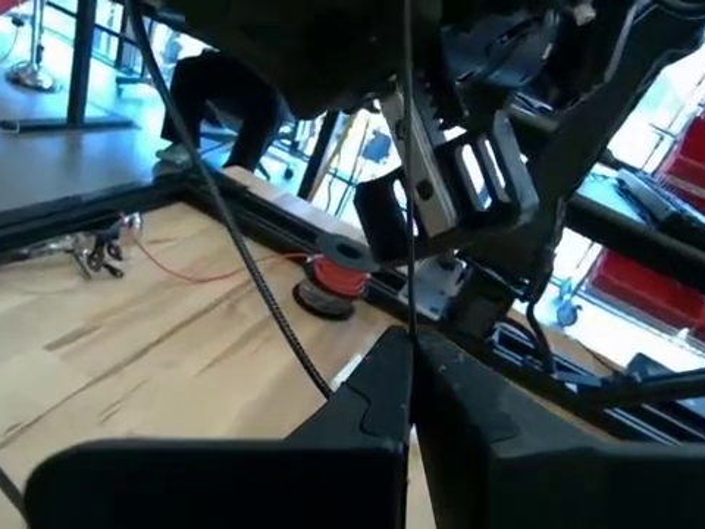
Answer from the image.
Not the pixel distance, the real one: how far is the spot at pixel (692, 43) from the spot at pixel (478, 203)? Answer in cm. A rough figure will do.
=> 37 cm
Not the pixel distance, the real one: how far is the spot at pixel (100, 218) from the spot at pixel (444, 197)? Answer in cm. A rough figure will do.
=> 39 cm
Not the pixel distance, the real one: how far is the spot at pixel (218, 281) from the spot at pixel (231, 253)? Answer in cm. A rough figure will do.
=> 6 cm
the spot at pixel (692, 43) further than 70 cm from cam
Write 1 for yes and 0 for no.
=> 0
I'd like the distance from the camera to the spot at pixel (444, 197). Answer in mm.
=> 157 mm
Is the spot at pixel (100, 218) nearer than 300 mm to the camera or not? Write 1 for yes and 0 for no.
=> 0
